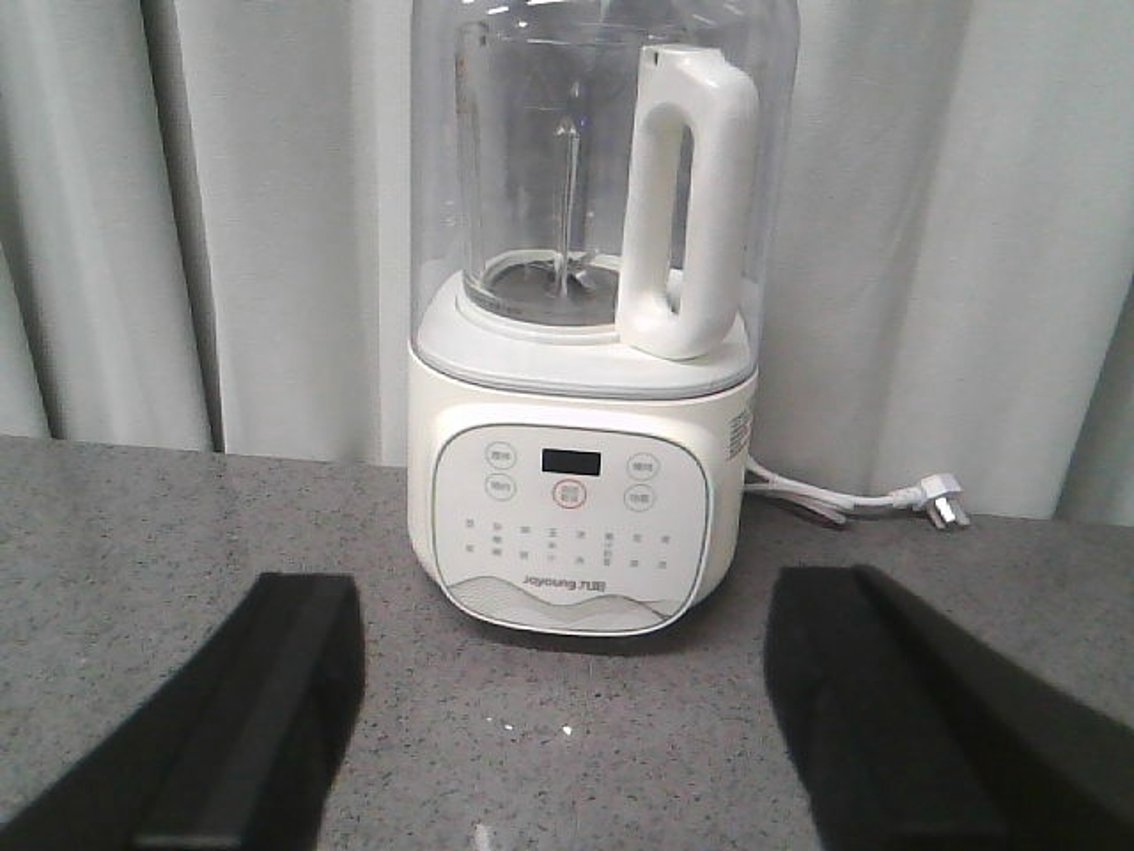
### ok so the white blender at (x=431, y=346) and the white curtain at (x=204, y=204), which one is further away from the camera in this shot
the white curtain

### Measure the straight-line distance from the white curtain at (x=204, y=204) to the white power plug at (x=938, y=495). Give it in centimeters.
54 cm

